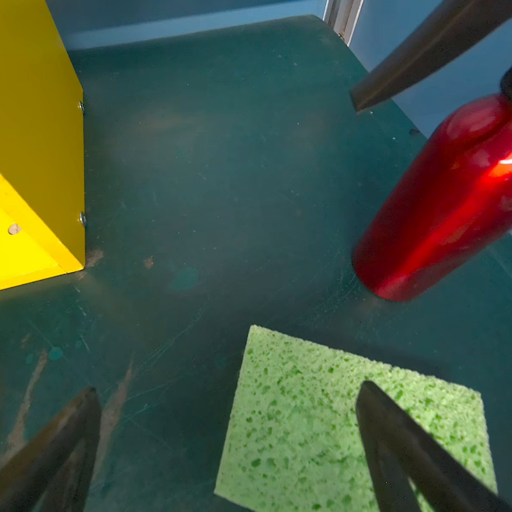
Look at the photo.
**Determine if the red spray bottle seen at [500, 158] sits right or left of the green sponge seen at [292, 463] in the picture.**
Right.

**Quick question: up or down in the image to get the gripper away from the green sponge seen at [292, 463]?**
Up.

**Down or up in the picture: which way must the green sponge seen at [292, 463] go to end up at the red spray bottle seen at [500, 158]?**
Up.

